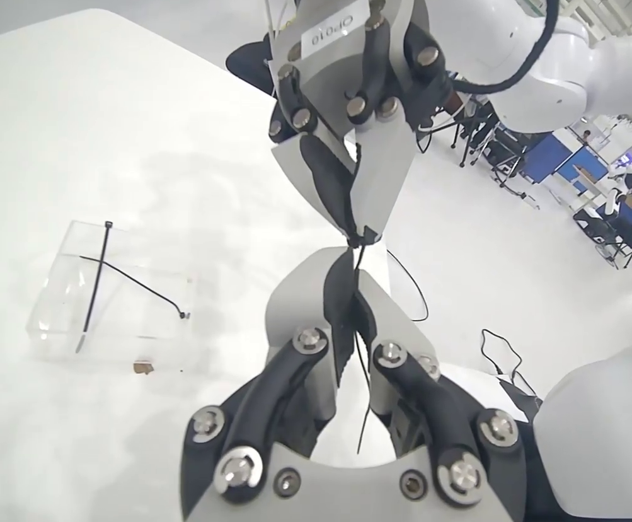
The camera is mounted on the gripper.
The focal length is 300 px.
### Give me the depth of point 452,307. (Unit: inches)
66.2in

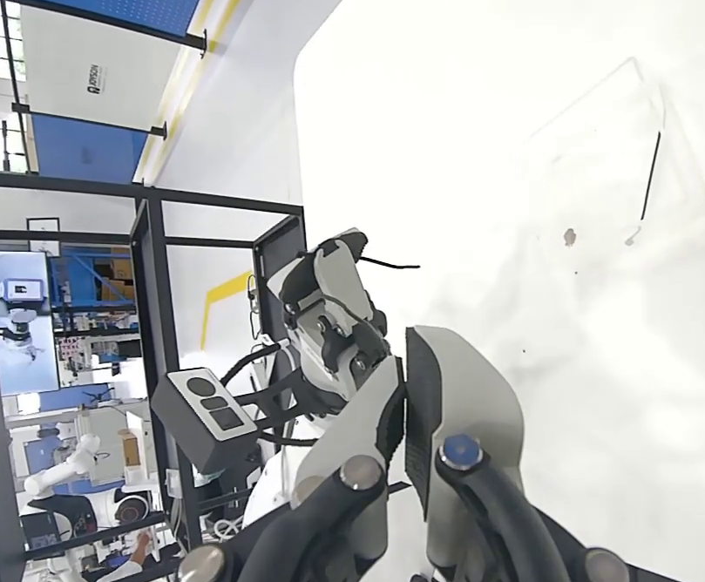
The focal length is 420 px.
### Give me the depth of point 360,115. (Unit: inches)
21.4in

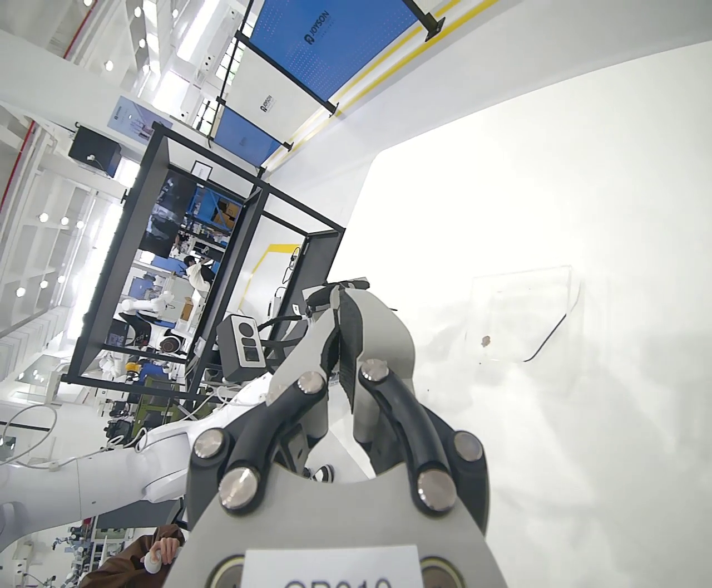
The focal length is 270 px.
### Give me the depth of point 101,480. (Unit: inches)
13.7in

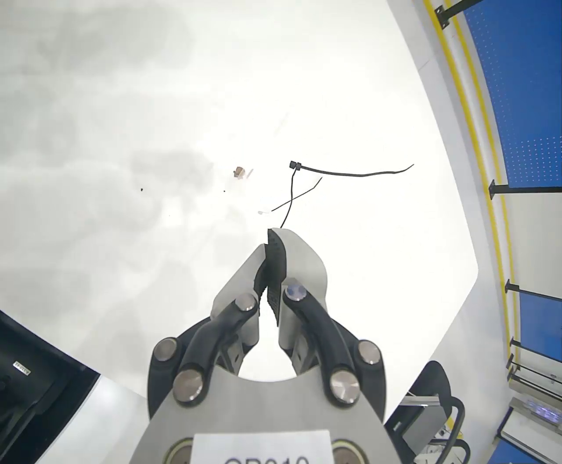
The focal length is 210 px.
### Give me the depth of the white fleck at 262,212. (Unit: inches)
9.6in

